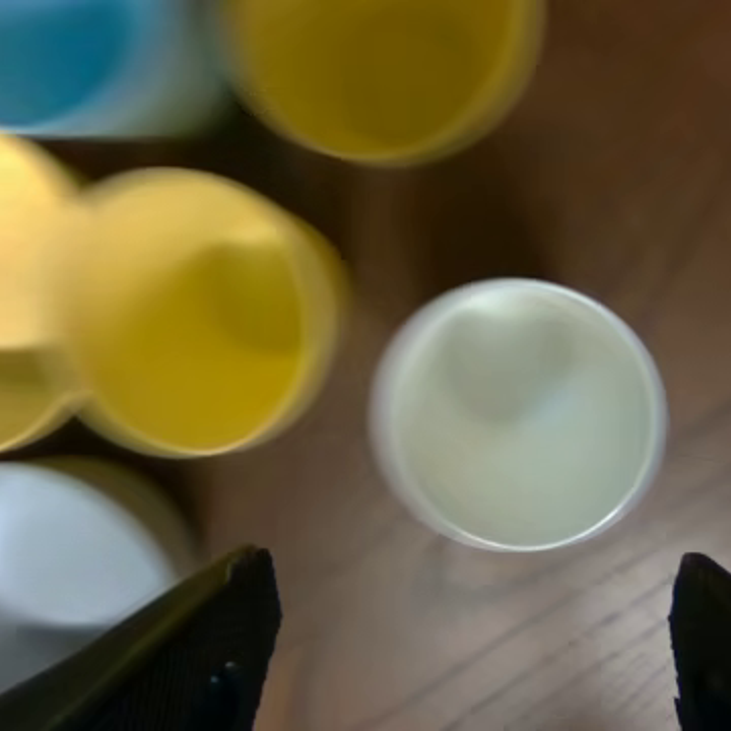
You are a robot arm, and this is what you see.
Prompt: Which object has less sideways clearance from the picture's left border, the yellow cup at pixel (382, 80) or the blue cup at pixel (53, 68)?
[A] the yellow cup
[B] the blue cup
Response: B

Prompt: Turn this photo 90° to the right: does the yellow cup at pixel (382, 80) end up below or above the blue cup at pixel (53, 68)?
[A] above
[B] below
Response: B

